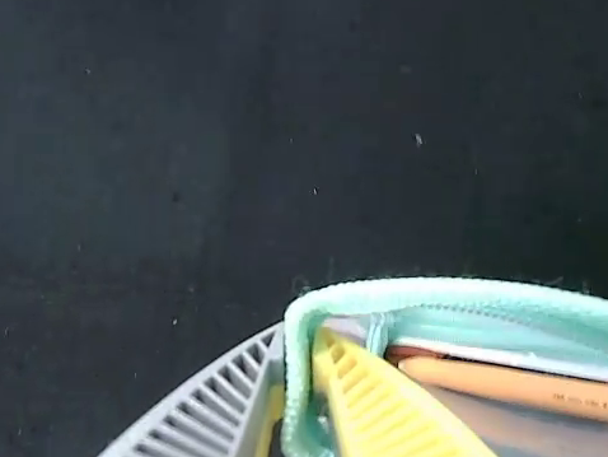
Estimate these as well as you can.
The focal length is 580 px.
Q: What distance is the point at (x=583, y=69) from the camera at in m?
A: 0.309 m
Q: Need depth of the point at (x=587, y=183) from the camera. Give it in m.
A: 0.296 m
Q: What is the distance between the camera and the point at (x=518, y=23) in m?
A: 0.317 m
Q: depth of the point at (x=305, y=80)
Give it in m.
A: 0.315 m
Q: What distance separates the point at (x=48, y=443) from the camera in m?
A: 0.280 m
Q: What's the depth to the point at (x=602, y=148) in m?
A: 0.300 m
Q: how far is it the point at (x=583, y=69) to the point at (x=48, y=443)
Give it in m.
A: 0.332 m
